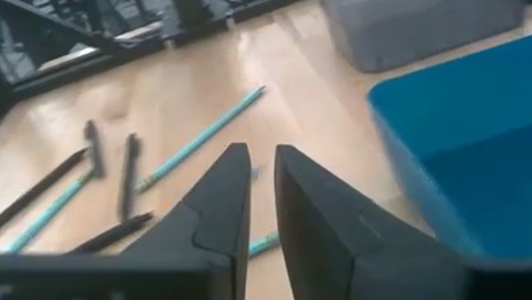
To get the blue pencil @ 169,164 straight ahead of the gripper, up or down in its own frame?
down

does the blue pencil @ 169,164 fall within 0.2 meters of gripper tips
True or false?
false

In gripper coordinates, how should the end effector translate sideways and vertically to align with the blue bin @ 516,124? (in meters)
0.198 meters to the right and 0.073 meters down

